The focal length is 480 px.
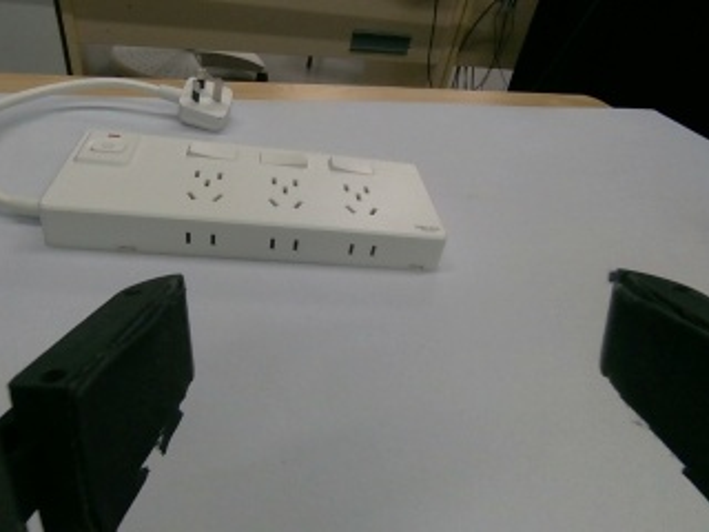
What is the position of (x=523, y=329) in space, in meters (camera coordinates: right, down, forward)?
(0.094, 0.035, 0.267)

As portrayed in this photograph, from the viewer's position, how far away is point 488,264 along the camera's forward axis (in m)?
0.308

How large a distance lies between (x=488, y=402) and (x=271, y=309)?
4.47 inches

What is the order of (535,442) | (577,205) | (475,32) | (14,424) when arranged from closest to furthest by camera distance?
(14,424), (535,442), (577,205), (475,32)

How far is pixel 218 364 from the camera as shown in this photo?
210 mm

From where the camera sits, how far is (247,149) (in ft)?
1.015

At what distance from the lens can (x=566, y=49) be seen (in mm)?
1416

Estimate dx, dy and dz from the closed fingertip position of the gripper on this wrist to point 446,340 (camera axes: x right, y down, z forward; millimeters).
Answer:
(40, 31, 136)

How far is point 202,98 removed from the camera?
0.362m

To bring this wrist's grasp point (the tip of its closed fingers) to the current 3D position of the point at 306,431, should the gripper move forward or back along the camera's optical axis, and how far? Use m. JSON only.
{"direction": "forward", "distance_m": 0.081}

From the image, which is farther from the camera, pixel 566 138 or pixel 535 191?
pixel 566 138

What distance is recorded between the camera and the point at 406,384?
8.74 inches

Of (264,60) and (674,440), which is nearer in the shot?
(674,440)

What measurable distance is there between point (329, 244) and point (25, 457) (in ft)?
0.699

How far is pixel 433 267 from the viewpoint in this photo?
289mm

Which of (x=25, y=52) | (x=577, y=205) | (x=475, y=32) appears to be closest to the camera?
(x=577, y=205)

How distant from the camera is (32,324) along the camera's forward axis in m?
0.207

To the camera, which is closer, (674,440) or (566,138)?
(674,440)

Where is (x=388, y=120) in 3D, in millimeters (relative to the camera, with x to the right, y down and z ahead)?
(32, -138, 457)

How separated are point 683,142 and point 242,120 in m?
0.522

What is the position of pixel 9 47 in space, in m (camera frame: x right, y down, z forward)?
(-0.863, -0.546, 1.178)

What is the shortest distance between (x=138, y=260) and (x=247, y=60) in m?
2.014

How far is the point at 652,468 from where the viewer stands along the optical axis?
0.213m

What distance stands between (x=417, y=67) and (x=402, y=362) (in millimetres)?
1720

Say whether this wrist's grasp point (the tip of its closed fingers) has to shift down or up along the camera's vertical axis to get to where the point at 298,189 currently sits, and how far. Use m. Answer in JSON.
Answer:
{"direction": "up", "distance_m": 0.053}

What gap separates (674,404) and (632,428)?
178mm

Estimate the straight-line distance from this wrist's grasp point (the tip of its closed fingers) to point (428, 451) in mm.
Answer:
112
